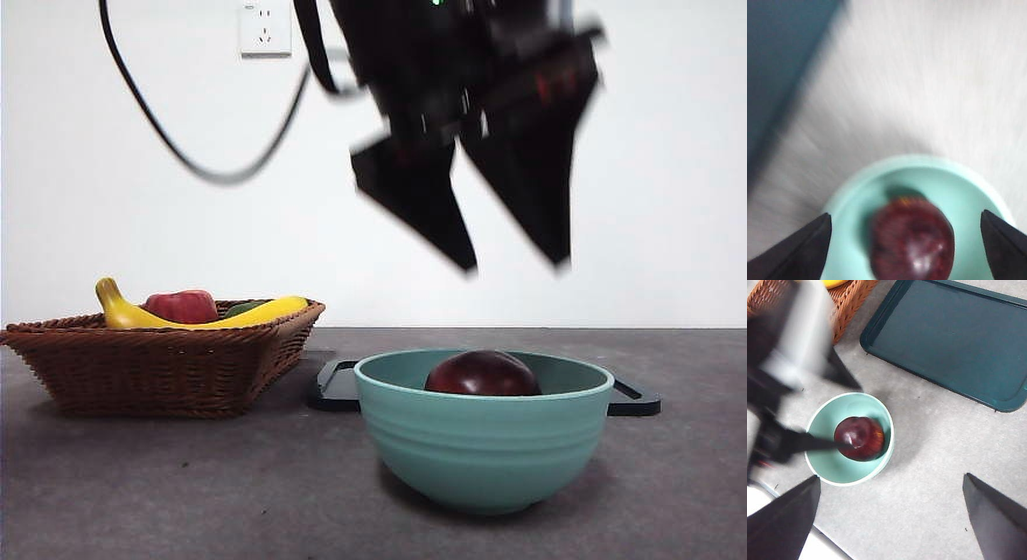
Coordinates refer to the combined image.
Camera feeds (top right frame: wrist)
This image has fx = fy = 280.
In the image from the wrist camera, what shift lines the gripper up on the plum near (912, 246)? Answer in a sentence.
Answer: Shift 0.2 centimetres right and 3.6 centimetres down.
Tell me how much farther the gripper must advance to line up with the plum near (912, 246). Tell me briefly.
Answer: Roughly 2.6 centimetres ahead of the tips.
